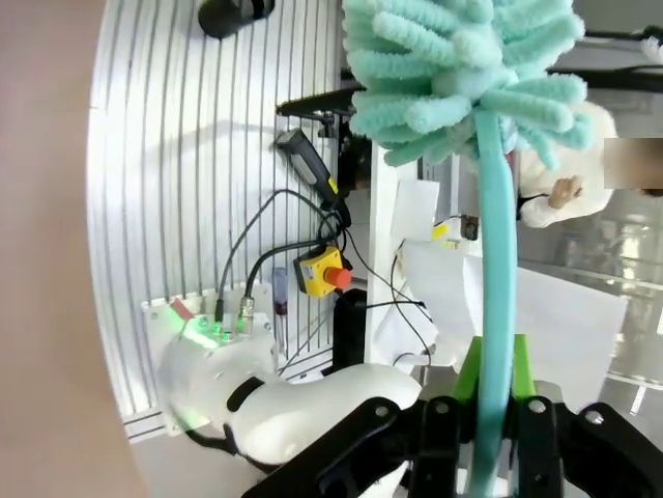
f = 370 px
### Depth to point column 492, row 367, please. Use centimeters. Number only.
9.7

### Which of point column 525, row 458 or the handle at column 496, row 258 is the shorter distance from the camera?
point column 525, row 458

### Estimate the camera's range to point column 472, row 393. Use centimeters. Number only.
10.4

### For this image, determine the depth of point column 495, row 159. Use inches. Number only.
3.8

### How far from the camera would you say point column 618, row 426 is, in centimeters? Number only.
7.5

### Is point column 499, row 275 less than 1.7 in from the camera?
no

